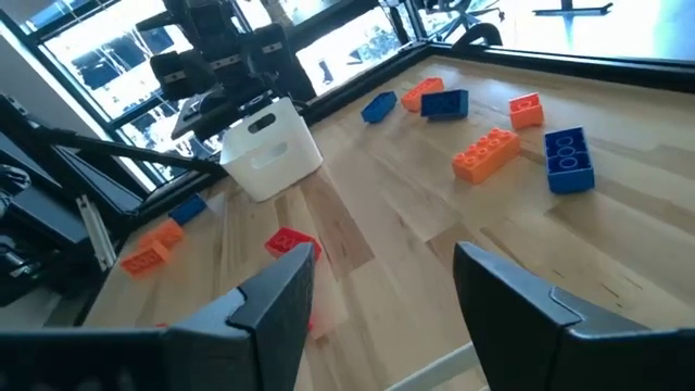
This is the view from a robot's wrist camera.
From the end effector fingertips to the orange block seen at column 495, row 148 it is 28.4 cm.
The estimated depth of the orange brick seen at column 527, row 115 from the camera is 38.1 cm.
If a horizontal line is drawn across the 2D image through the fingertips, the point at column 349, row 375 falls below it.
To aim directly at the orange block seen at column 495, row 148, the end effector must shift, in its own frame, down.
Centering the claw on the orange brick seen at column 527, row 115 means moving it 17.7 cm right and 0.4 cm up.
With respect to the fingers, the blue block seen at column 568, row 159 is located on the right.
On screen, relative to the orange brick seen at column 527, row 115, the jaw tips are lower.
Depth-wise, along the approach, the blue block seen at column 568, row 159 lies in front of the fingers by 19.1 cm.
